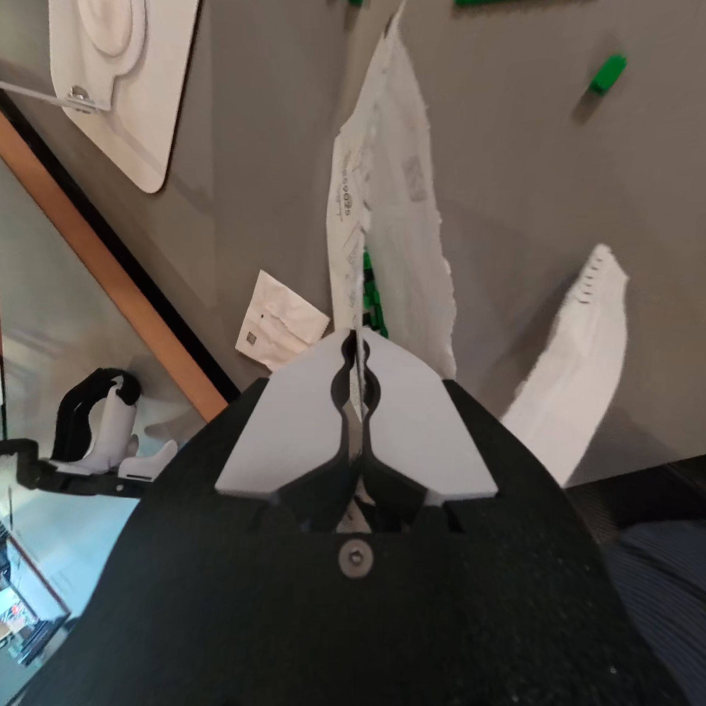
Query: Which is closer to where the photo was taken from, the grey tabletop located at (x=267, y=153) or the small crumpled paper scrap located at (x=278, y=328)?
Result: The grey tabletop.
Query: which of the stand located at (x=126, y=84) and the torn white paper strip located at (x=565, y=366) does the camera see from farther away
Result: The stand.
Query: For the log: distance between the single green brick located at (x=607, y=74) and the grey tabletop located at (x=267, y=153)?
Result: Roughly 20.2 cm.
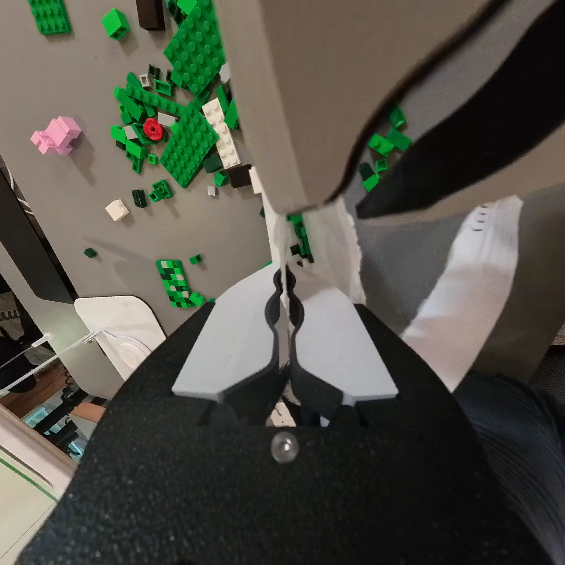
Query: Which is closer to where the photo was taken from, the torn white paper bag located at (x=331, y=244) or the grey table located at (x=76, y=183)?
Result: The torn white paper bag.
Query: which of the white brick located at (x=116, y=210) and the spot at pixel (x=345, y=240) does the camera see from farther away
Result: The white brick located at (x=116, y=210).
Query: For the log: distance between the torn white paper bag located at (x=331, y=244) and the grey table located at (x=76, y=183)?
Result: Roughly 31.9 cm.
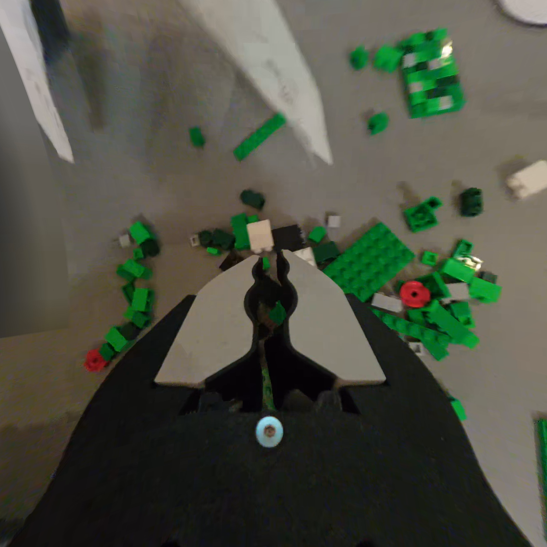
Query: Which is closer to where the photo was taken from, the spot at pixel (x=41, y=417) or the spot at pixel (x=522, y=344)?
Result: The spot at pixel (x=522, y=344).
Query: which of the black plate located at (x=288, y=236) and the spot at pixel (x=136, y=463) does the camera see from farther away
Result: The black plate located at (x=288, y=236).
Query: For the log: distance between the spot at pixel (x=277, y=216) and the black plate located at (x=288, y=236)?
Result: Roughly 2.2 cm.
